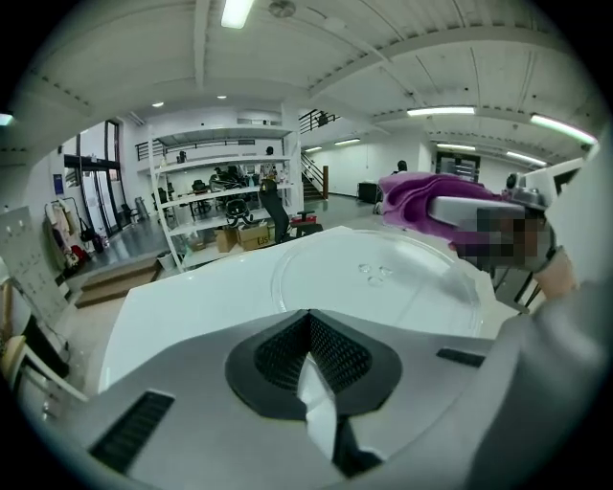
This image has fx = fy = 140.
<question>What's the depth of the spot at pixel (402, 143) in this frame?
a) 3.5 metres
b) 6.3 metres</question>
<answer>a</answer>
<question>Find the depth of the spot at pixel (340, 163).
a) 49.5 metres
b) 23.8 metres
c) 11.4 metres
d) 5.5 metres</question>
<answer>d</answer>
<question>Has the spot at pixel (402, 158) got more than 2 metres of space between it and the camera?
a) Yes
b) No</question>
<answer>a</answer>
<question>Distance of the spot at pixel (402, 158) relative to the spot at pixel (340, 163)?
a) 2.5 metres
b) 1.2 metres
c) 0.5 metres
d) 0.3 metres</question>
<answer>a</answer>
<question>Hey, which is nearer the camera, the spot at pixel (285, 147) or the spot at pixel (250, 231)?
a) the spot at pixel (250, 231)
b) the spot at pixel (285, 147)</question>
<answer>a</answer>
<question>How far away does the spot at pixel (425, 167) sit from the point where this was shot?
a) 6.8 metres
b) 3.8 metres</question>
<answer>b</answer>
